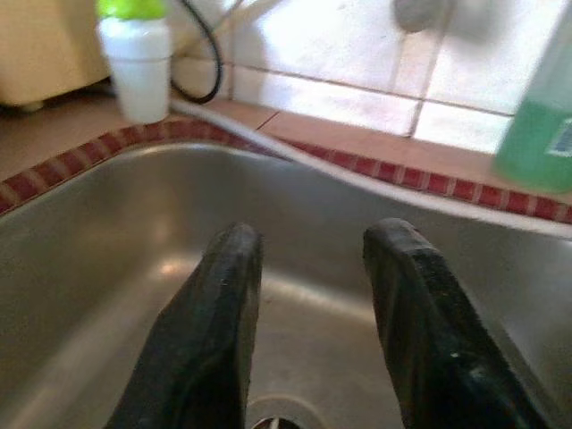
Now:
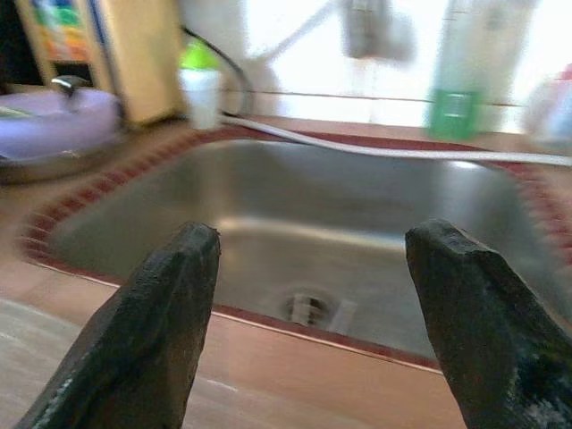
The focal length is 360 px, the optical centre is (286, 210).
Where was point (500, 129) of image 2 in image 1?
out of view
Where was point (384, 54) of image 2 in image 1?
[451, 27]
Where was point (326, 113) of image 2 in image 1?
[340, 112]
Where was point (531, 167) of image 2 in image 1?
out of view
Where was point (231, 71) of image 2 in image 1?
[193, 26]
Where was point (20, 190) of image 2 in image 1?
out of view
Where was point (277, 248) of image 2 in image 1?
hidden
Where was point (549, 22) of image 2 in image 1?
out of view
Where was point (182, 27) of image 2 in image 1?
out of view
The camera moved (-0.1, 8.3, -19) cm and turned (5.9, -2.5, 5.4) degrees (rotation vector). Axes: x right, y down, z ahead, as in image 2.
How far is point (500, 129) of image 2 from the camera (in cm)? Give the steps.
Match in image 1: out of view, so can't triangulate
Depth by eye ≈ 47.9 cm
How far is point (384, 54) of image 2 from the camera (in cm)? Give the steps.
Match in image 1: (451, 27)
Lens distortion: small
Without the rotation = (451, 27) rotated by (-5.9, 2.5, -5.4) degrees = (446, 54)
Disparity in x = 446 - 384 = 62 px
Pixels from centre = 446 - 286 = 160 px
Depth = (focal length · move right - pixels from centre · move ahead) / disparity = (360 · (-0.1) - 160 · (-19)) / 62 = (-36 - (-3040)) / 62 = 3004 / 62 = 48.5 cm
